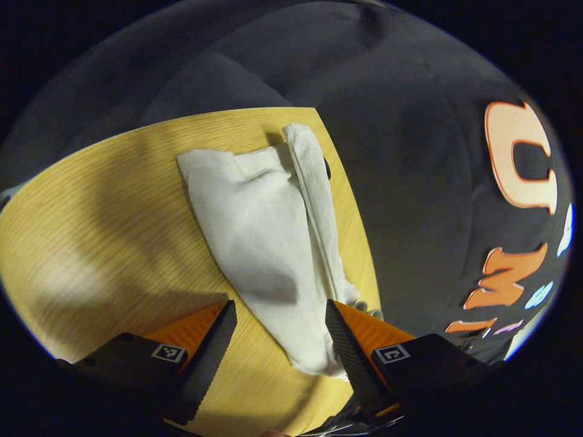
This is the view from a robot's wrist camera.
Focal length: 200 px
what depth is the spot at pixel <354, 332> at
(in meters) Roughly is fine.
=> 0.09 meters.
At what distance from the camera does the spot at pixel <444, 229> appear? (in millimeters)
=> 387 millimeters.
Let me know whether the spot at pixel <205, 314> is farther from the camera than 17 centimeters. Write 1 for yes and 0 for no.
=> 0
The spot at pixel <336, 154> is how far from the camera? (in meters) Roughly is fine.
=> 0.41 meters.
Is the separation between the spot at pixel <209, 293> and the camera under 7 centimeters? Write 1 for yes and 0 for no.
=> 0
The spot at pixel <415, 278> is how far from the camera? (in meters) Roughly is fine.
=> 0.52 meters.
